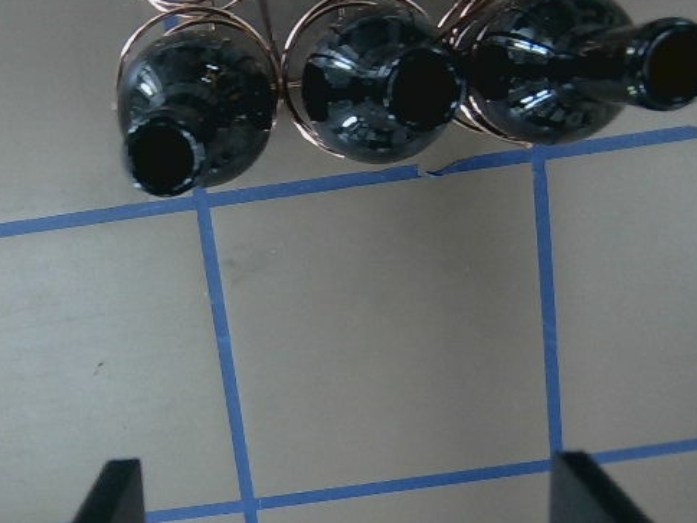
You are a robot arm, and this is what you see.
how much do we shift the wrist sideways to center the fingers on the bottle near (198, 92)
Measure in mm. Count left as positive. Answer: 47
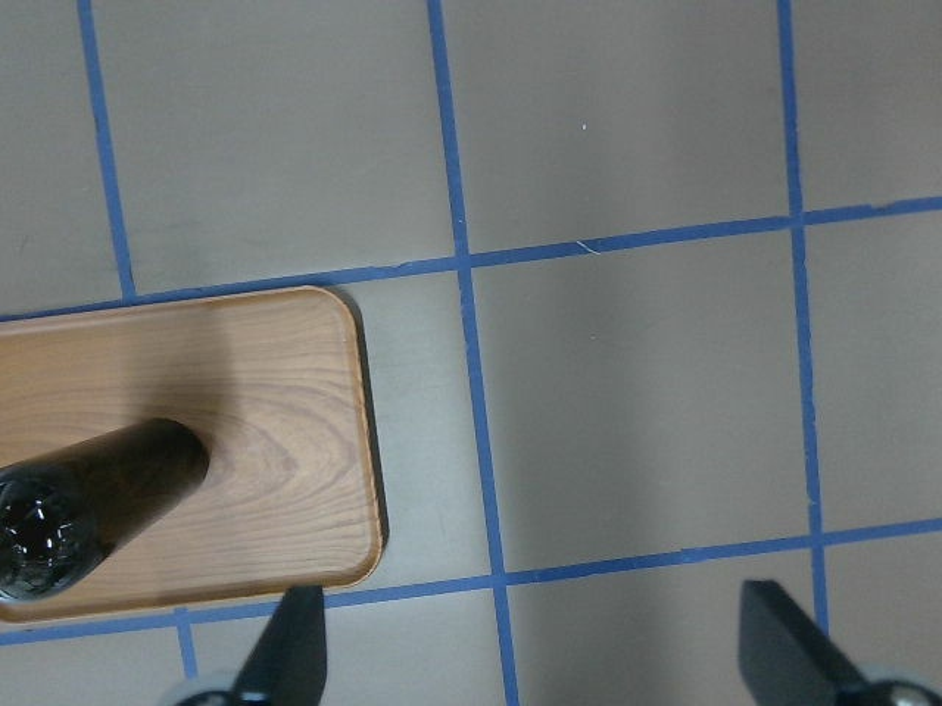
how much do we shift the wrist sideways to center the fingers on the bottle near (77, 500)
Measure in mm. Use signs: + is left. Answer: 213
